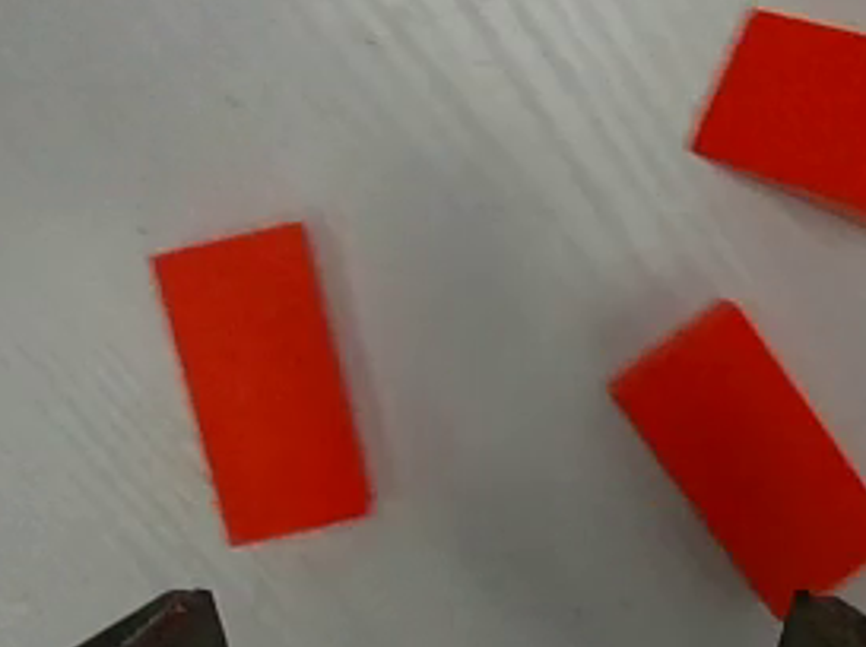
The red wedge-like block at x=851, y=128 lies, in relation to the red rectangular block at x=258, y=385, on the right side of it in the image.
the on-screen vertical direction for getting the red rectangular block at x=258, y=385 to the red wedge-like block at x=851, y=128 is up
